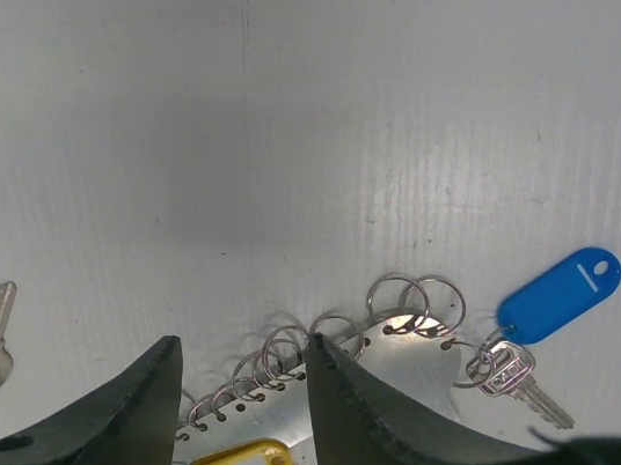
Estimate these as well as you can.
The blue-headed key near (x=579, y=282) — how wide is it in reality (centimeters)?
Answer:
2.2
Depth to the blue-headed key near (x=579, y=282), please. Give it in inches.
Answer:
7.5
